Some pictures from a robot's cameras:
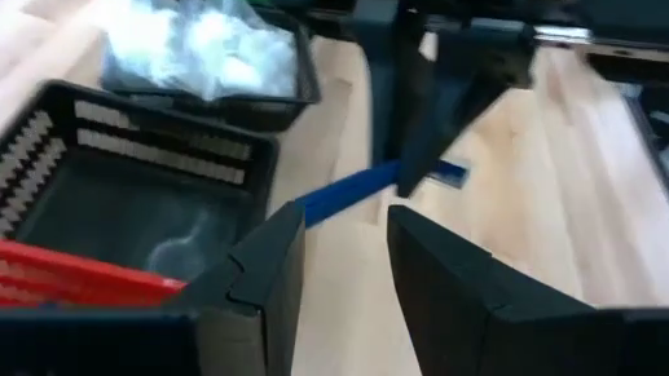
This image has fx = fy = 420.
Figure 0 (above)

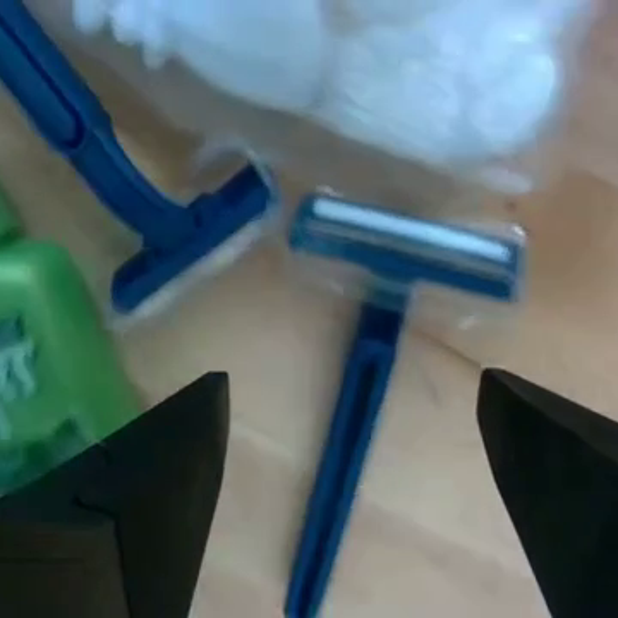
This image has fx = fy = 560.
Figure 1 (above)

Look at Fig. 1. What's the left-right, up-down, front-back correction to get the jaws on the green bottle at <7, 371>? 6.6 centimetres to the left, 1.0 centimetres up and 0.6 centimetres back.
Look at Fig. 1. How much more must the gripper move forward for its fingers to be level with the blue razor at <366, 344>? 1.4 centimetres.
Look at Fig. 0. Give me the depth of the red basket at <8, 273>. 20.3 centimetres.
